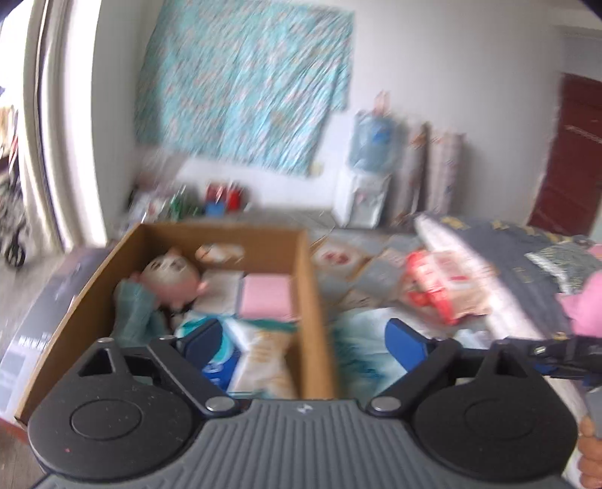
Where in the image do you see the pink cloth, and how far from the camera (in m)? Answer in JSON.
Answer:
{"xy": [265, 297], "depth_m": 0.415}

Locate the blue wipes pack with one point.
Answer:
(216, 365)

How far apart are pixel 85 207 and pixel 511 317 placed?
68.70 inches

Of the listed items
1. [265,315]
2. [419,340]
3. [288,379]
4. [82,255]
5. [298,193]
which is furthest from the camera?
[298,193]

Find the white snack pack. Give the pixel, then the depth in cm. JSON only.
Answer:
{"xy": [263, 361], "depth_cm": 26.9}

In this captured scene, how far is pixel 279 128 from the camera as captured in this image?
1.643m

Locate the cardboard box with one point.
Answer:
(312, 301)

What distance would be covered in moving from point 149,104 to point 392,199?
1.751 m

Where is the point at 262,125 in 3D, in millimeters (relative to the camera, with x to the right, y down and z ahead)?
(-261, -822, 1617)

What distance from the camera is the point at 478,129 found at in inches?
68.16

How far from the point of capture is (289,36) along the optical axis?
132.4cm

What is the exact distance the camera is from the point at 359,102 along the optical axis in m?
1.602

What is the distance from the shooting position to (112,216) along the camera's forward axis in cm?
131.1

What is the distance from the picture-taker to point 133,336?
0.867ft

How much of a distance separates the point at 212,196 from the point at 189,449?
74.57 inches

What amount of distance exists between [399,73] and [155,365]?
6.583 feet

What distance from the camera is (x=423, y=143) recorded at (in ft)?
5.454

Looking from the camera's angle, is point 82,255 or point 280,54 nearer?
point 82,255

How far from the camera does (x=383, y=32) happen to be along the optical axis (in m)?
1.336

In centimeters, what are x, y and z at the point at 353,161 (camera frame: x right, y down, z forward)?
(31.1, -59.0, 167.9)

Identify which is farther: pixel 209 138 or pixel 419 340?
pixel 209 138

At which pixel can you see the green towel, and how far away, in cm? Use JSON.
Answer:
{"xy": [134, 312], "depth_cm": 28.2}

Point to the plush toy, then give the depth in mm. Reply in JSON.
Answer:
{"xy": [171, 275], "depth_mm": 350}
